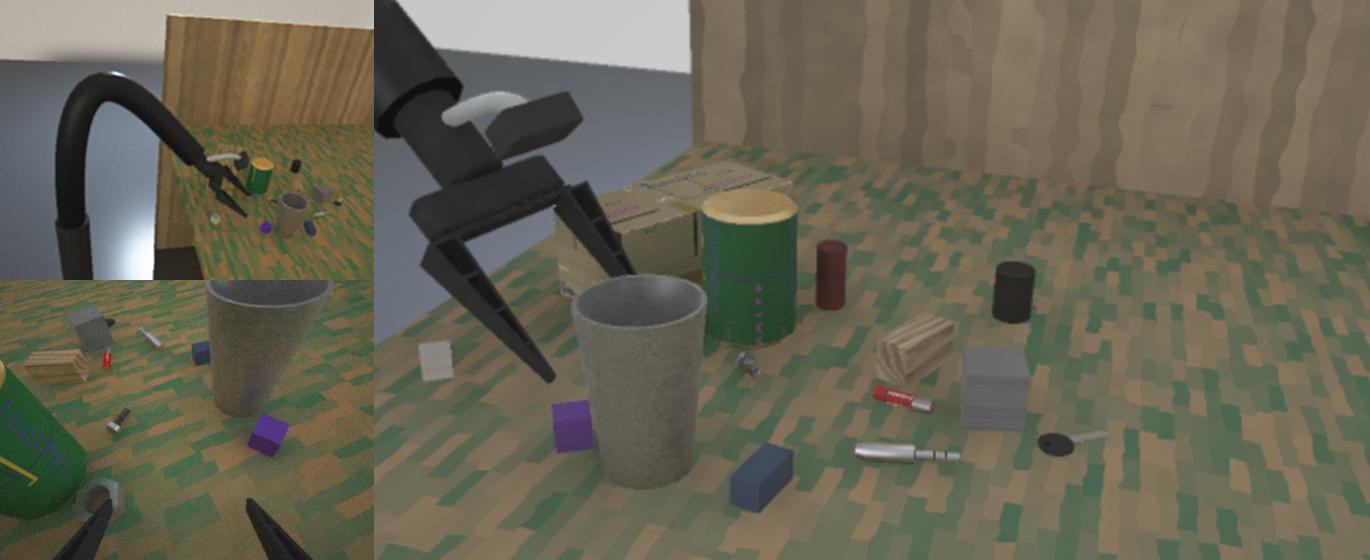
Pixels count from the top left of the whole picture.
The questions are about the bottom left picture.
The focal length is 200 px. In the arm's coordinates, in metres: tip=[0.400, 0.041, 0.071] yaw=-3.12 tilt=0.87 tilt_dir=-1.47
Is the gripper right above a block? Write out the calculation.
Block: at (201, 353)
Where the gripper would land, going straight down: (181, 511)
Error right in the image ≈ 0.031 m
Error up in the image ≈ 0.175 m
Image right, in the arm's axes = (cos(yaw), sin(yaw)) = (cos(-3.12), sin(-3.12)) = (-1.000, -0.022)
Image up, in the arm's axes = (-sin(yaw), cos(yaw)) = (0.022, -1.000)
Move = error right × image right + error up × image up = 0.031 × (-1.000, -0.022) + 0.175 × (0.022, -1.000) = (-0.027, -0.176) m
Target = tip + move = (0.400, 0.041) + (-0.027, -0.176) = (0.373, -0.135) m
Length of the move = √((-0.027)² + (-0.176)²) = 0.178 m
Lined up (within 0.02 m)? 0.178 ≥ 0.02, so no
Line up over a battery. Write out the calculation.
Battery: at (107, 359)
Where the gripper would land, going straight down: (181, 511)
Error right in the image ≈ -0.095 m
Error up in the image ≈ 0.190 m
Image right, in the arm's axes = (cos(yaw), sin(yaw)) = (cos(-3.12), sin(-3.12)) = (-1.000, -0.022)
Image up, in the arm's axes = (-sin(yaw), cos(yaw)) = (0.022, -1.000)
Move = error right × image right + error up × image up = -0.095 × (-1.000, -0.022) + 0.190 × (0.022, -1.000) = (0.099, -0.188) m
Target = tip + move = (0.400, 0.041) + (0.099, -0.188) = (0.499, -0.147) m
Length of the move = √(0.099² + (-0.188)²) = 0.212 m
Lined up before the move (within 0.02 m)? 0.212 ≥ 0.02, so no
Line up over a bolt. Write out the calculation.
Bolt: at (116, 425)
Where the gripper would land, going straight down: (181, 511)
Error right in the image ≈ -0.061 m
Error up in the image ≈ 0.076 m
Image right, in the arm's axes = (cos(yaw), sin(yaw)) = (cos(-3.12), sin(-3.12)) = (-1.000, -0.022)
Image up, in the arm's axes = (-sin(yaw), cos(yaw)) = (0.022, -1.000)
Move = error right × image right + error up × image up = -0.061 × (-1.000, -0.022) + 0.076 × (0.022, -1.000) = (0.063, -0.075) m
Target = tip + move = (0.400, 0.041) + (0.063, -0.075) = (0.463, -0.034) m
Length of the move = √(0.063² + (-0.075)²) = 0.098 m
Lined up before the move (within 0.02 m)? 0.098 ≥ 0.02, so no
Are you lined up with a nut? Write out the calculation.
Nut: at (93, 492)
Where the gripper would land, going straight down: (181, 511)
Error right in the image ≈ -0.070 m
Error up in the image ≈ 0.014 m
Image right, in the arm's axes = (cos(yaw), sin(yaw)) = (cos(-3.12), sin(-3.12)) = (-1.000, -0.022)
Image up, in the arm's axes = (-sin(yaw), cos(yaw)) = (0.022, -1.000)
Move = error right × image right + error up × image up = -0.070 × (-1.000, -0.022) + 0.014 × (0.022, -1.000) = (0.070, -0.012) m
Target = tip + move = (0.400, 0.041) + (0.070, -0.012) = (0.470, 0.029) m
Length of the move = √(0.070² + (-0.012)²) = 0.071 m
Lined up (within 0.02 m)? 0.071 ≥ 0.02, so no
